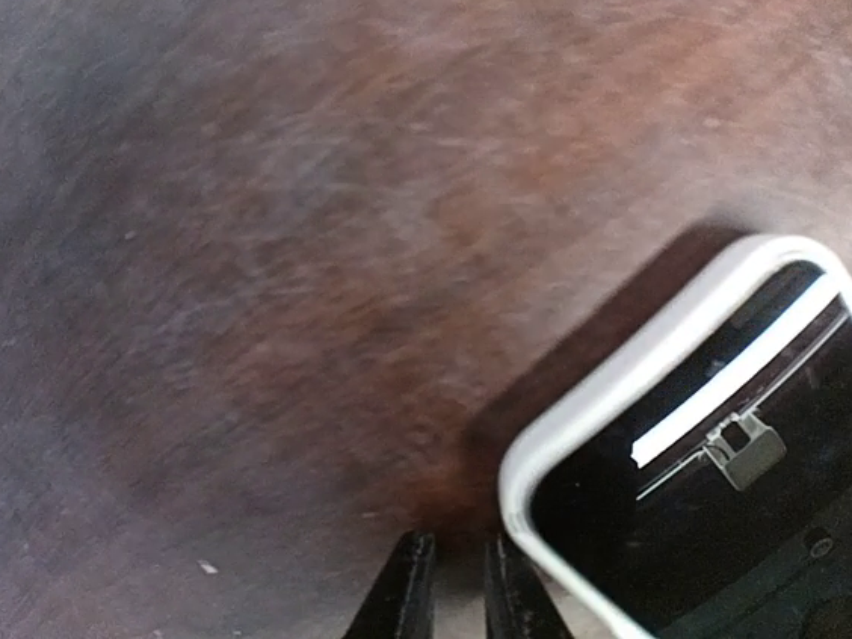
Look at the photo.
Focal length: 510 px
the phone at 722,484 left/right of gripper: Right
